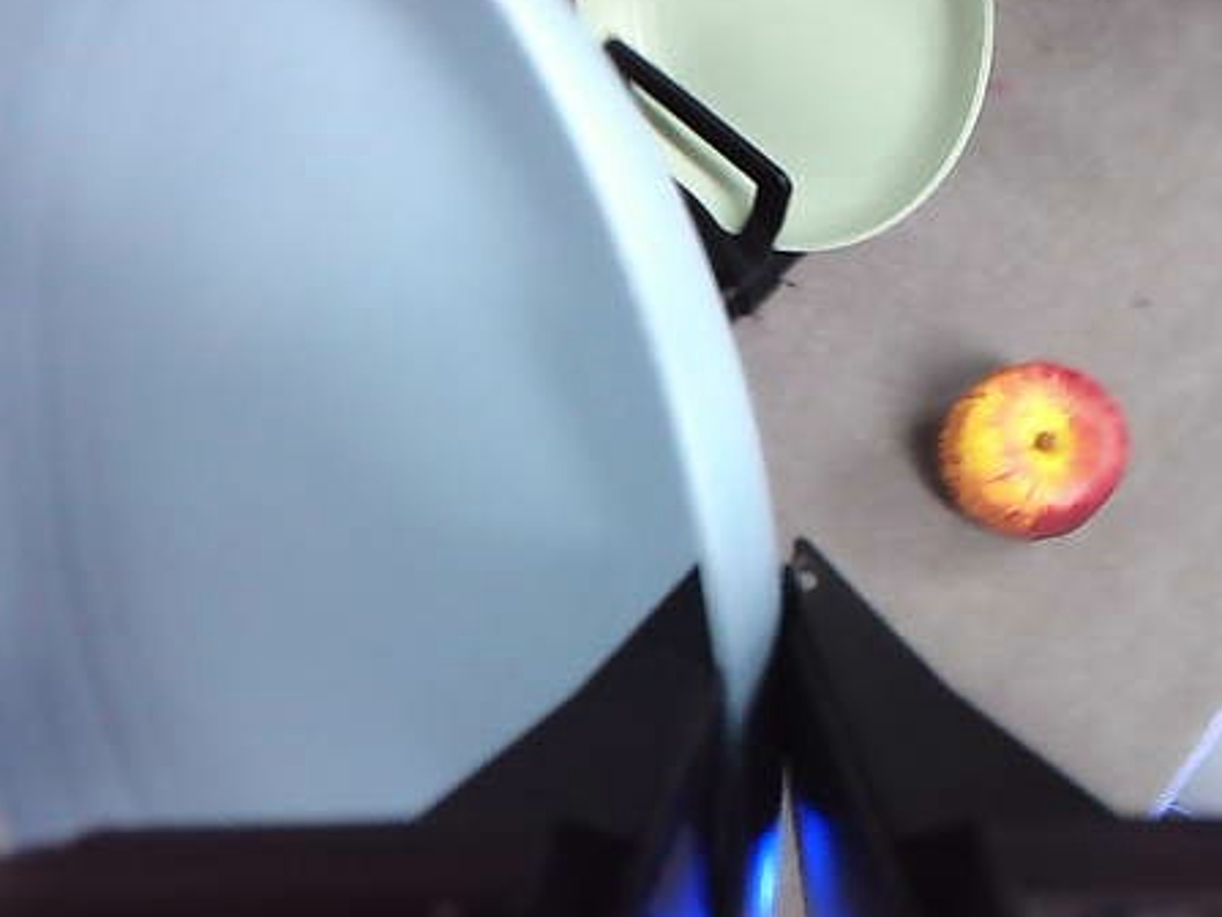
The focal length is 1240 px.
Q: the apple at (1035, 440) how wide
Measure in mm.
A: 69 mm
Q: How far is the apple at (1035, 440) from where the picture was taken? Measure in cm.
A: 48.4 cm
